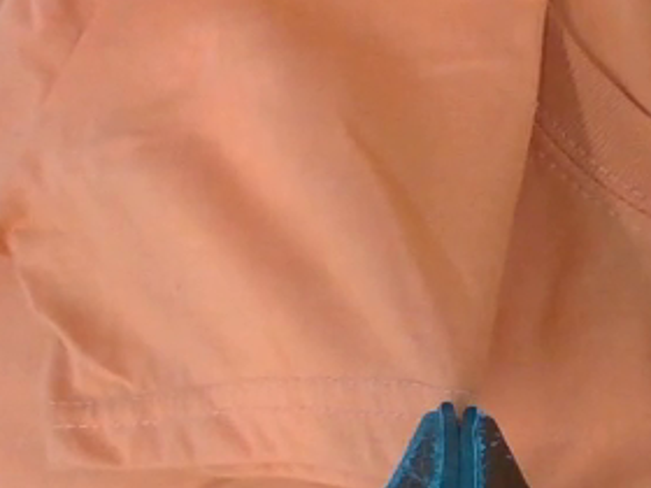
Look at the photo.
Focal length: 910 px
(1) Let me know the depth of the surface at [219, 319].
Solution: 8.9 in
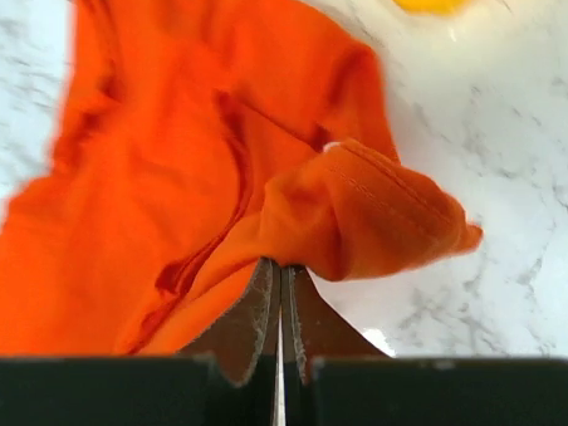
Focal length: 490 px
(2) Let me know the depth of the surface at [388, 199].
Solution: 5.6 in
